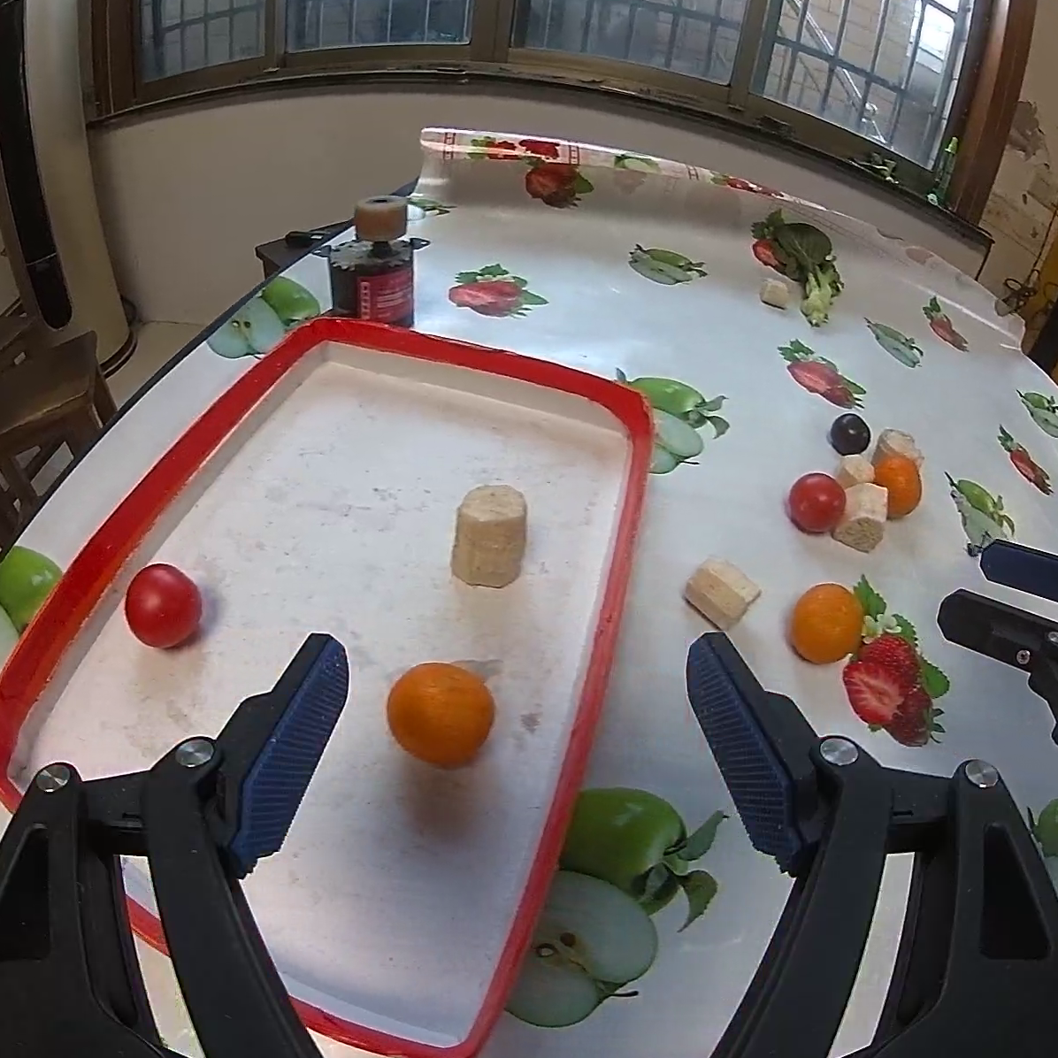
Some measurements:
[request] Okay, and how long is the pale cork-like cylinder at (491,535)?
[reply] 41 mm
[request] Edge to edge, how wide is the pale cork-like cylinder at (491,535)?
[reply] 28 mm
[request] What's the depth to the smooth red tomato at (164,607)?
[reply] 172 mm
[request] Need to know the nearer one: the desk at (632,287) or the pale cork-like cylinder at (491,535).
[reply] the pale cork-like cylinder
